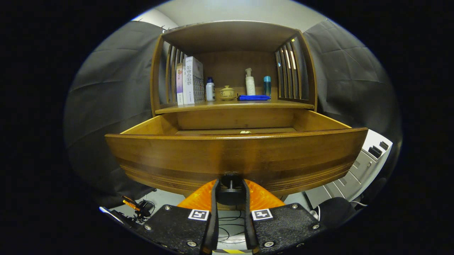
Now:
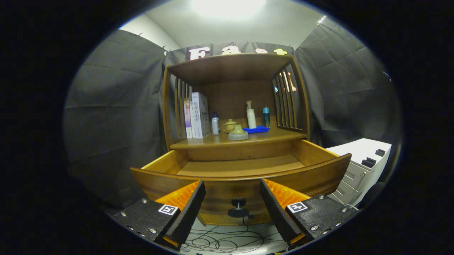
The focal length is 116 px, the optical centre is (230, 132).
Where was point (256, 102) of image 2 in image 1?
[257, 72]
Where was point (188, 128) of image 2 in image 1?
[180, 94]
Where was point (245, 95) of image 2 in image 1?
[245, 65]
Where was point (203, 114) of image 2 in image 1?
[196, 79]
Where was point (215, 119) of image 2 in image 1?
[210, 84]
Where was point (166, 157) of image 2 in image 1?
[149, 122]
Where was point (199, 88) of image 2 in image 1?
[195, 55]
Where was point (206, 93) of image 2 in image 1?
[202, 60]
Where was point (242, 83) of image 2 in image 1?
[242, 52]
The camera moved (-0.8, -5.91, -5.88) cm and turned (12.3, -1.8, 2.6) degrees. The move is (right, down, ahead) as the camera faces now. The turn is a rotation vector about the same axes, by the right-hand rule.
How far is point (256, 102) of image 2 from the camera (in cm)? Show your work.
Match in image 1: (257, 72)
Lens distortion: too large to triangulate
Depth ~ 70.6 cm
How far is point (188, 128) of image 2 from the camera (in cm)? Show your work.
Match in image 1: (180, 94)
Lens distortion: too large to triangulate
Depth ~ 57.6 cm
